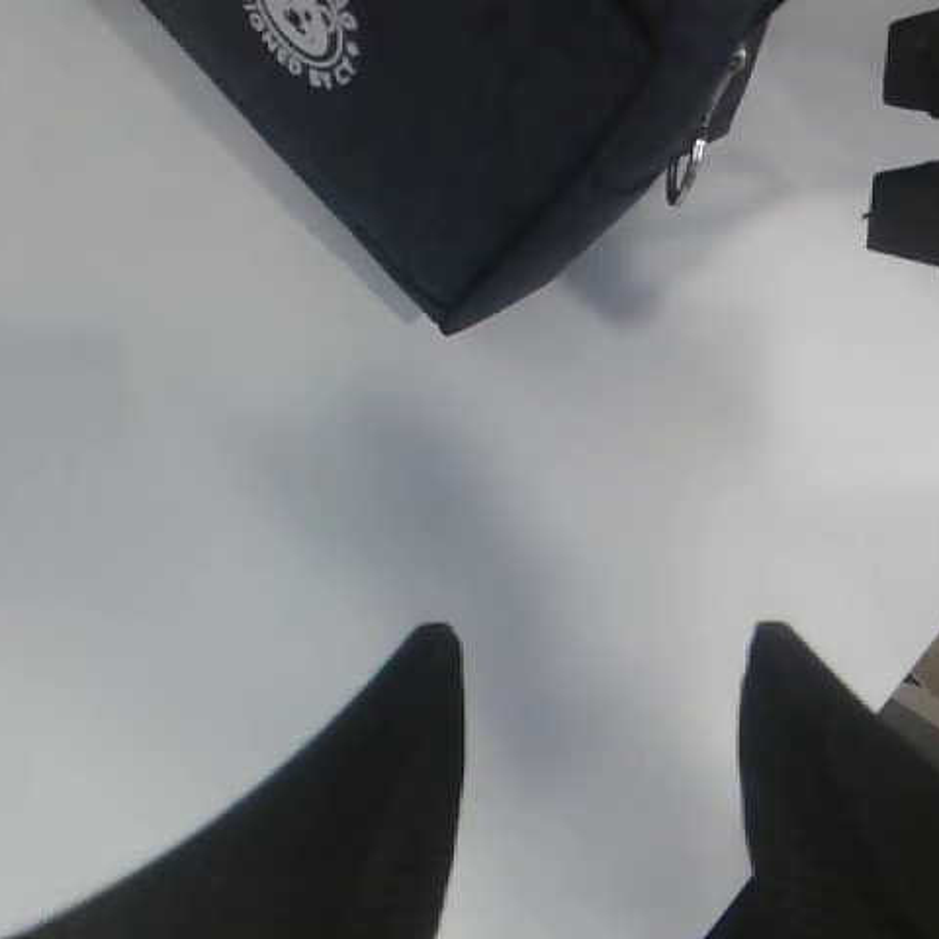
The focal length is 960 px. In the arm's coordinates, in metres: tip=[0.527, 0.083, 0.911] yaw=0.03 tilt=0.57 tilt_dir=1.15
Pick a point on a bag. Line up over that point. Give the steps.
Bag: pixel (476, 135)
Where the gripper would land: (449, 639)
Gap right in the picture ≈ -0.009 m, ignoring height (the point only appears right of the landing spot because of the viewpoint)
Gap up in the picture ≈ 0.106 m
Picture right, in the arm's axes = (cos(yaw), sin(yaw)) = (cos(0.03), sin(0.03)) = (1.000, 0.030)
Picture up, in the arm's axes = (-sin(yaw), cos(yaw)) = (-0.030, 1.000)
Move = gap right × picture right + gap up × picture up = -0.009 × (1.000, 0.030) + 0.106 × (-0.030, 1.000) = (-0.012, 0.106) m
Goal = tip + move = (0.527, 0.083) + (-0.012, 0.106) = (0.515, 0.189) m
Distance to move = √((-0.012)² + 0.106²) = 0.107 m
Lined up before moving (within 0.02 m)? 0.107 ≥ 0.02, so no
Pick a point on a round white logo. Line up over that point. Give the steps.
Round white logo: pixel (306, 34)
Where the gripper would land: (449, 639)
Gap right in the picture ≈ -0.043 m
Gap up in the picture ≈ 0.131 m
Picture right, in the arm's axes = (cos(yaw), sin(yaw)) = (cos(0.03), sin(0.03)) = (1.000, 0.030)
Picture up, in the arm's axes = (-sin(yaw), cos(yaw)) = (-0.030, 1.000)
Move = gap right × picture right + gap up × picture up = -0.043 × (1.000, 0.030) + 0.131 × (-0.030, 1.000) = (-0.047, 0.130) m
Goal = tip + move = (0.527, 0.083) + (-0.047, 0.130) = (0.480, 0.213) m
Distance to move = √((-0.047)² + 0.130²) = 0.138 m
Lined up before moving (within 0.02 m)? 0.138 ≥ 0.02, so no
